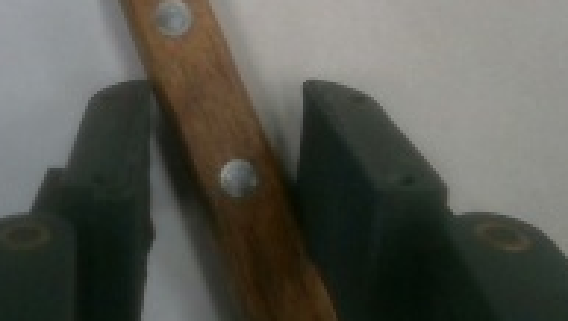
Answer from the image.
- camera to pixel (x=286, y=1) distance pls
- The camera is separated from pixel (x=286, y=1) by 11.3 cm.
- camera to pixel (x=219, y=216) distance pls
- The camera is separated from pixel (x=219, y=216) by 9.5 cm.
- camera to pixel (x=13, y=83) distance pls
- The camera is separated from pixel (x=13, y=83) by 10.6 cm.
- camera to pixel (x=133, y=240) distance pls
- The camera is separated from pixel (x=133, y=240) by 6.7 cm.
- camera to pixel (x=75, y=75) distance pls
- The camera is separated from pixel (x=75, y=75) by 10.7 cm.
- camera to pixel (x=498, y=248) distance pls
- The camera is separated from pixel (x=498, y=248) by 7.0 cm.
